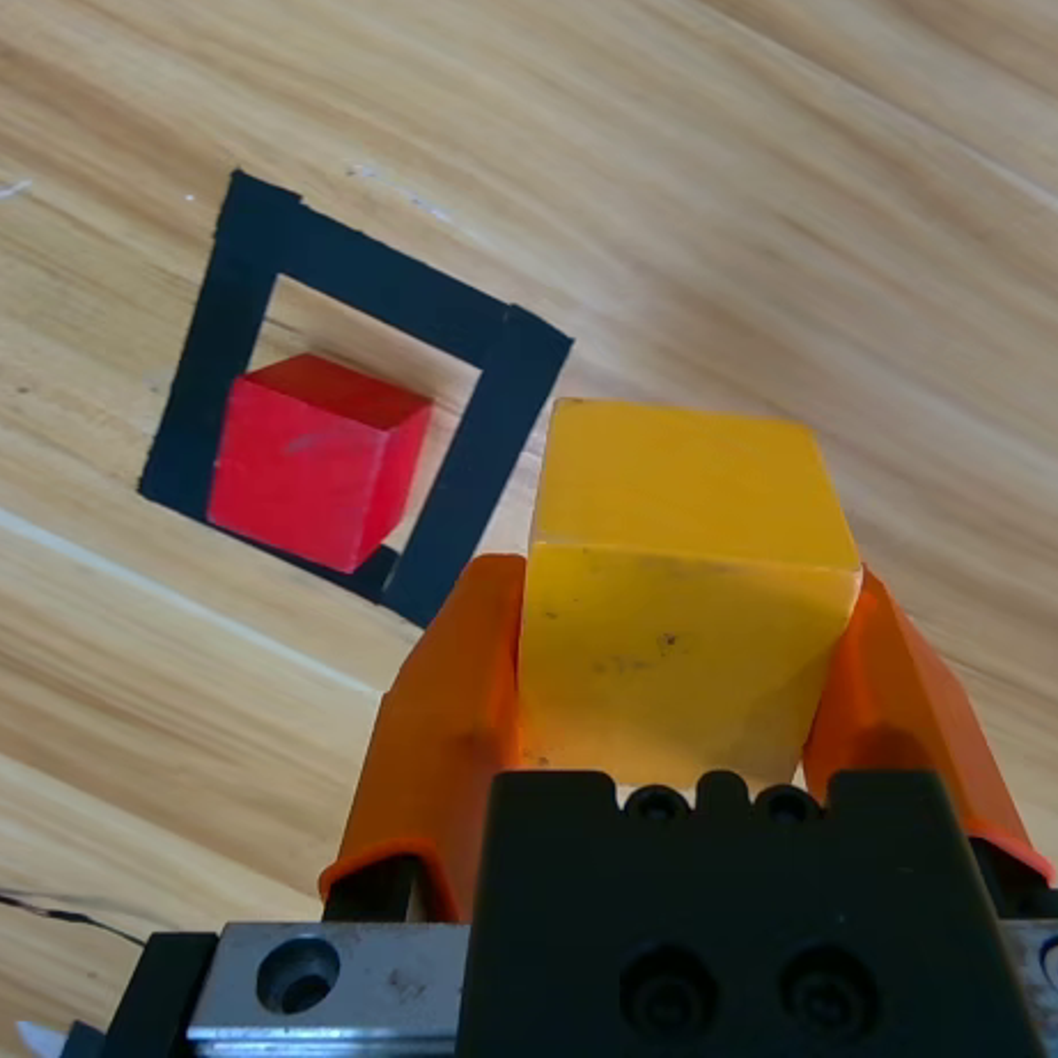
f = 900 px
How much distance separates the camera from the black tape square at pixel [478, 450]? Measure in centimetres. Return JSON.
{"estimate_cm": 26.0}
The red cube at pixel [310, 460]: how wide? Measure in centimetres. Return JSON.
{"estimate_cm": 5.2}
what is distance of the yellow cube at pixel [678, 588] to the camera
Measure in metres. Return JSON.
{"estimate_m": 0.120}
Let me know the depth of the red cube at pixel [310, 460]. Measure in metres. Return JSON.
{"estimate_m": 0.221}
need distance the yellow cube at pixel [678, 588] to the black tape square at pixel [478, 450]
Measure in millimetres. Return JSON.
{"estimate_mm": 151}
